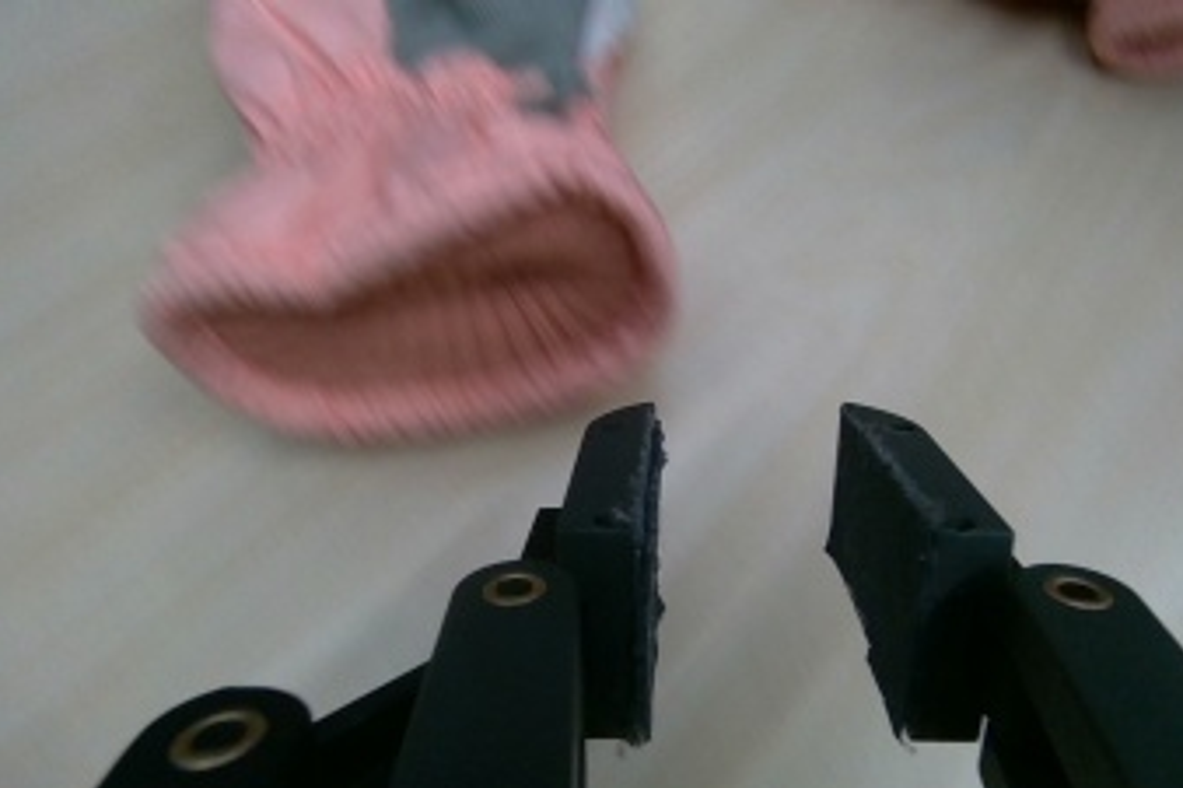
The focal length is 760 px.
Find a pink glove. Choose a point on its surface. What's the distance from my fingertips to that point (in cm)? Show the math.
Where the fingertips would meet: at (751, 464), depth ≈ 11.2 cm
Pink glove: at (411, 288), depth ≈ 13.8 cm
Forward = object depth - fingertip depth = 13.8 - 11.2 = 2.6 cm
Right of the fingertips ≈ -6.0 cm
Down from the fingertips ≈ -3.0 cm
Distance = √(forward² + right² + down²) = √(2.6² + (-6.0)² + (-3.0)²) = 7.2 cm
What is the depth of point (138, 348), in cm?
17.4
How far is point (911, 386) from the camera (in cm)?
17.7
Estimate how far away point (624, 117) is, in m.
0.214
